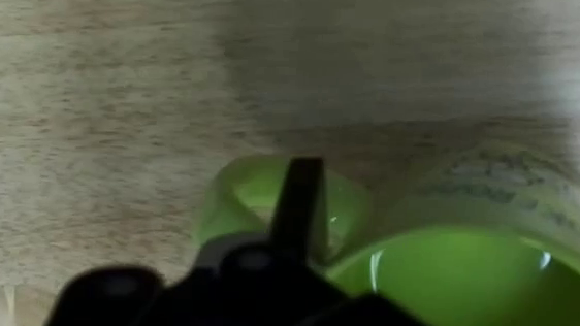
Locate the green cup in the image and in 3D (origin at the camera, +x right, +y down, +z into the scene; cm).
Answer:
(491, 280), at (6.4, 3.7, 23.8)

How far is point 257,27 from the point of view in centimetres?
25.0

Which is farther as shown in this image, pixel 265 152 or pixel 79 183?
pixel 79 183

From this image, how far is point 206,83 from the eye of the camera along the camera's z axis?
259 mm

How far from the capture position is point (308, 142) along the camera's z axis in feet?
0.832

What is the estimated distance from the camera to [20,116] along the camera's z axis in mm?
282

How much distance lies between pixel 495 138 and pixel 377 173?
0.133 feet

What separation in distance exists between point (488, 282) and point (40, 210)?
16.0 centimetres

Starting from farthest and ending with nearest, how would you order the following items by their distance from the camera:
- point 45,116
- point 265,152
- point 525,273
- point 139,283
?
point 45,116 → point 265,152 → point 525,273 → point 139,283

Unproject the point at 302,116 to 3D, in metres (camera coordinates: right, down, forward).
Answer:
(0.005, -0.016, 0.252)

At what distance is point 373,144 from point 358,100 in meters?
0.015

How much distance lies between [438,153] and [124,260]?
11.9 cm

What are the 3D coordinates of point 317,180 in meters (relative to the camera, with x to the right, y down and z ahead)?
(0.005, 0.003, 0.146)

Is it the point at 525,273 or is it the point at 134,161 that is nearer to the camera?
the point at 525,273

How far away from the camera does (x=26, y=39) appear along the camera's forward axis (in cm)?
27.5

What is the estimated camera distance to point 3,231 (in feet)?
0.965

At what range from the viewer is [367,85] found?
9.58 inches

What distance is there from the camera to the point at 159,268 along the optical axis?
11.01 inches
